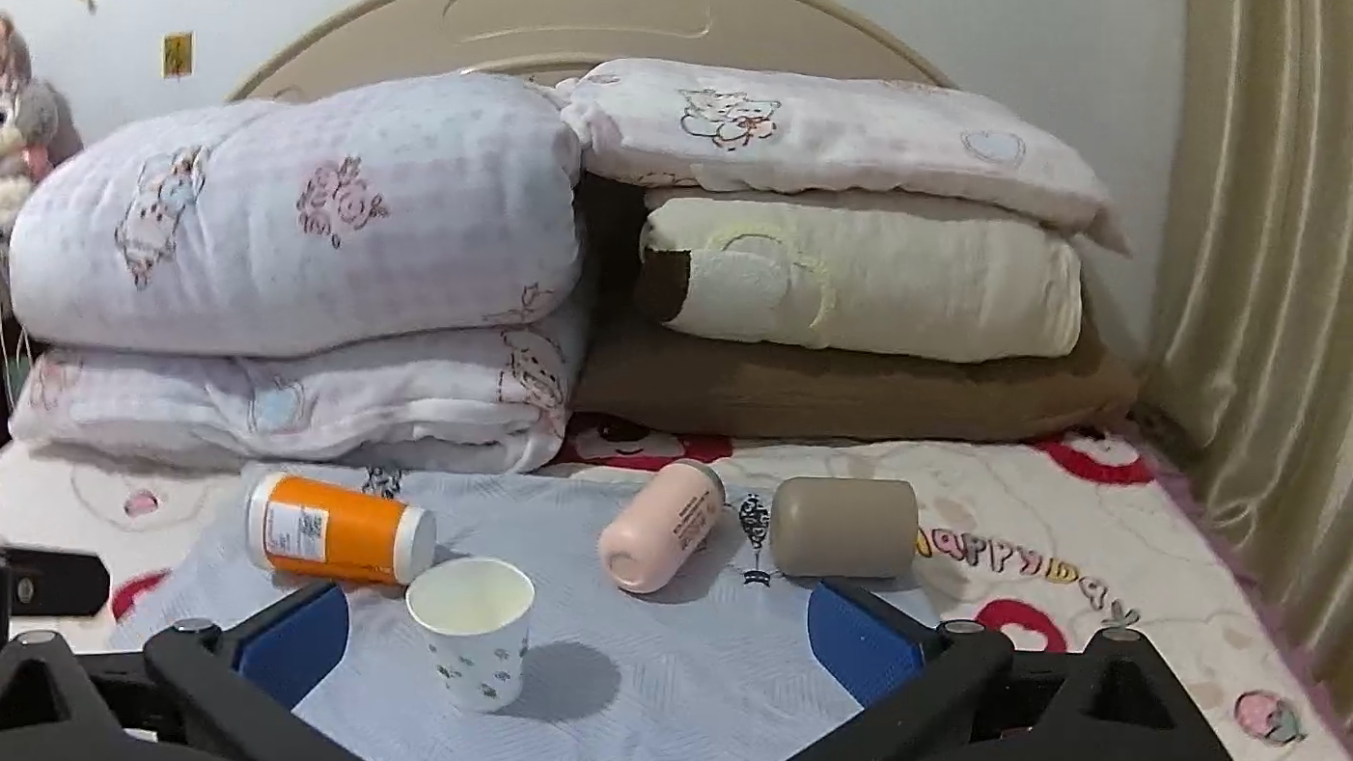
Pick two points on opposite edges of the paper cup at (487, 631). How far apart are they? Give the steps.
Physical size: about 9.3 cm
Edge pixels: (450, 559), (518, 693)
Size in the image = sqrt((518 - 450)^2 + (693 - 559)^2) = 150 px
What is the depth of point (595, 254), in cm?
80.8
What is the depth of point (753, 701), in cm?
42.3
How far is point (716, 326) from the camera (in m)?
0.69
